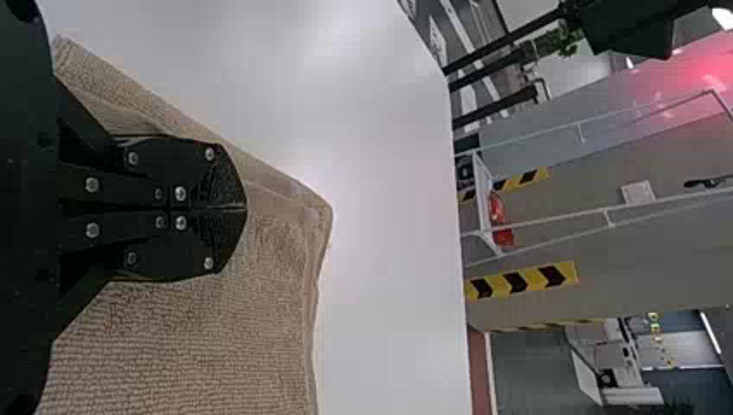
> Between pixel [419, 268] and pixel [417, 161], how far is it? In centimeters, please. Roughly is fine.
16 cm.
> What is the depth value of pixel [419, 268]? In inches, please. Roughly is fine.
17 in.
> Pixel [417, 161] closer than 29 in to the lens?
Yep.
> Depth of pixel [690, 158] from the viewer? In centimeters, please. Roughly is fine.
179 cm.
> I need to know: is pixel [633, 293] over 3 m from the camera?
Nope.
